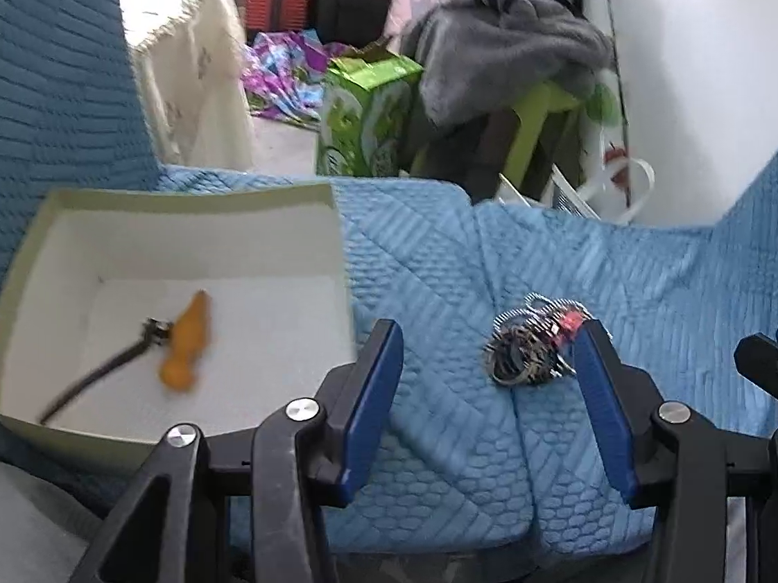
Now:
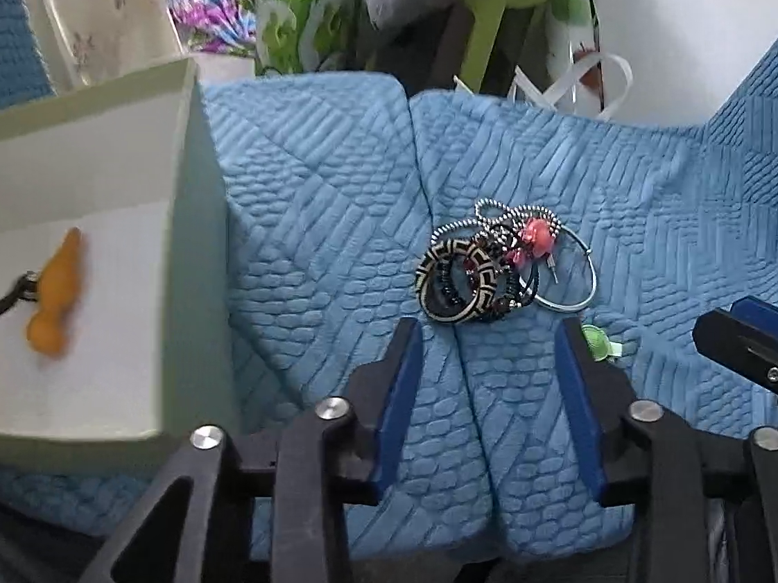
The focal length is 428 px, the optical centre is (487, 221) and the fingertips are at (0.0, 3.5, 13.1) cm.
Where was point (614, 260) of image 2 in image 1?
[629, 343]
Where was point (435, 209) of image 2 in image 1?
[498, 301]
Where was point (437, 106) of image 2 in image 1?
[497, 215]
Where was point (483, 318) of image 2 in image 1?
[532, 382]
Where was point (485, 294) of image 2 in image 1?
[536, 366]
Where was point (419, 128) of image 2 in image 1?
[484, 235]
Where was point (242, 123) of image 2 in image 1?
[339, 218]
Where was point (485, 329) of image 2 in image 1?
[533, 390]
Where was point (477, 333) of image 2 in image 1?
[528, 393]
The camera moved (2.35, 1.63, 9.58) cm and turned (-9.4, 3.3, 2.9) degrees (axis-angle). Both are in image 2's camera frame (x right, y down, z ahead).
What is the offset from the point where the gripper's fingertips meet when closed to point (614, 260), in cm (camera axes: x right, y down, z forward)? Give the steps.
Same point in image 1: (629, 343)
Lens distortion: too large to triangulate
Depth by eye ≈ 30.9 cm
Right of the camera ≈ 9.5 cm
Down from the camera ≈ 2.9 cm
Offset = (right, down, depth) - fingertips = (9.5, 2.9, 30.9) - (0.0, 3.5, 13.1) = (9.5, -0.6, 17.8) cm
Would the fingertips close on that exact spot? no
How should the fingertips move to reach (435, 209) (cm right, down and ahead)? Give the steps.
Same point in image 1: (498, 301)
Lens distortion: small
With the camera's turn undone = (498, 301) rotated by (9.4, -3.3, -2.9) degrees = (476, 230)
Parallax in x = 476 - 435 = 41 px
Pixels from centre = 476 - 487 = -11 px
Depth = (focal length · move right - pixels from centre · move ahead) / parallax = (428 · 2.35 - (-11) · 9.58) / 41 = (1005.8 - (-105.38)) / 41 = 1111.18 / 41 = 27.1 cm
Right of the camera = (x - centre x) · depth / focal length = (435 - 487) · 27.1 / 428 = -3.3 cm
Down from the camera = (y - centre y) · depth / focal length = (209 - 221) · 27.1 / 428 = -0.8 cm
Offset = (right, down, depth) - fingertips = (-3.3, -0.8, 27.1) - (0.0, 3.5, 13.1) = (-3.3, -4.3, 14.0) cm
Would the fingertips close on that exact spot? no
